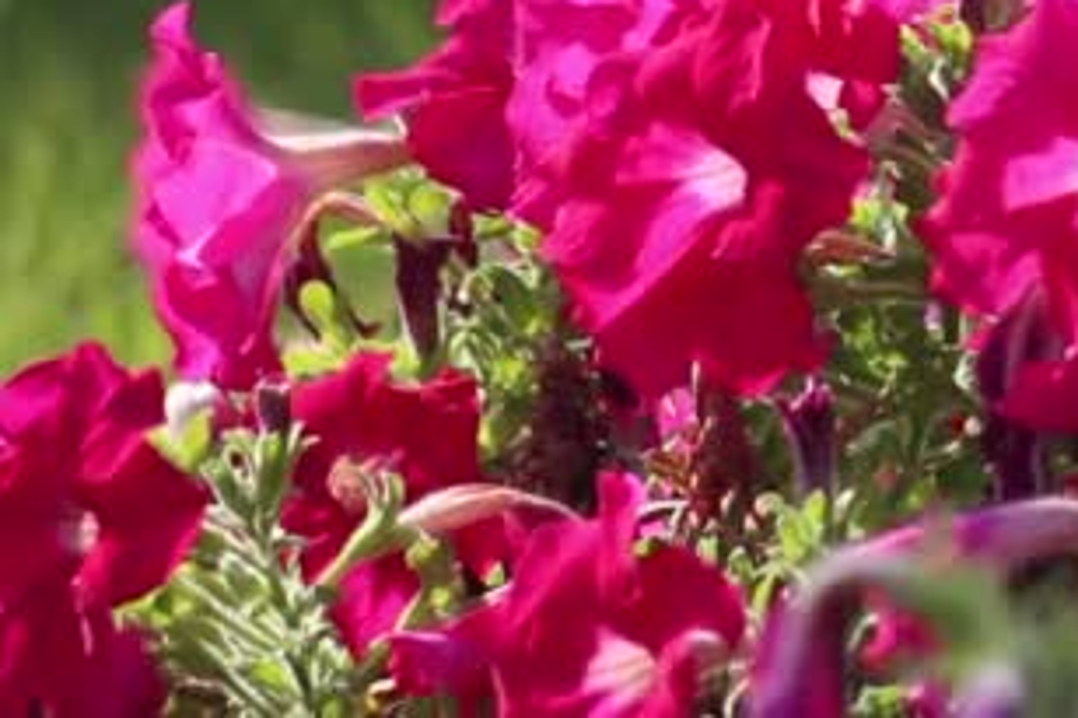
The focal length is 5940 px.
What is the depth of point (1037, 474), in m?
0.97
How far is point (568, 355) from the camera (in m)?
1.07
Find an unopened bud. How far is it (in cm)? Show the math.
Pixel: (474, 506)
Edge pixels: (400, 513), (575, 513)
Size in the image = 575 - 400 = 175 px
Physical size ≈ 3.0 cm
Depth = focal length · physical size / size in the image = 5940 · 3.0 / 175 = 101.8 cm
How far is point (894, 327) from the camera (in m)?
1.02
